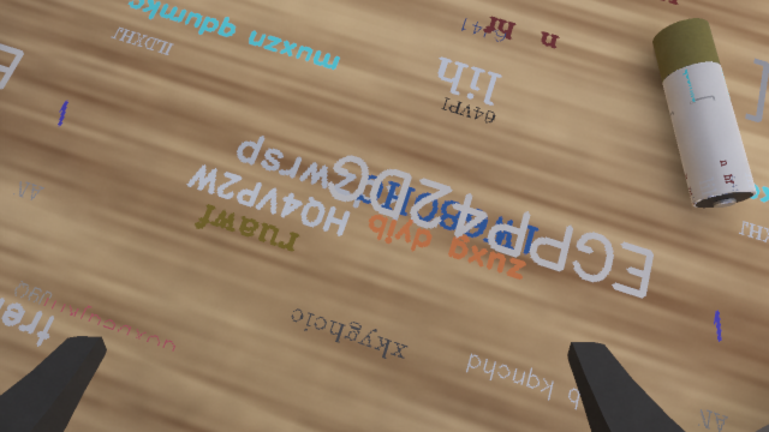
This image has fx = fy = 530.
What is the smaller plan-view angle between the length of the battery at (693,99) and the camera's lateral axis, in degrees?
86 degrees
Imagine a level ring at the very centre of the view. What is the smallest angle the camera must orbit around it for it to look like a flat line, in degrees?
74 degrees
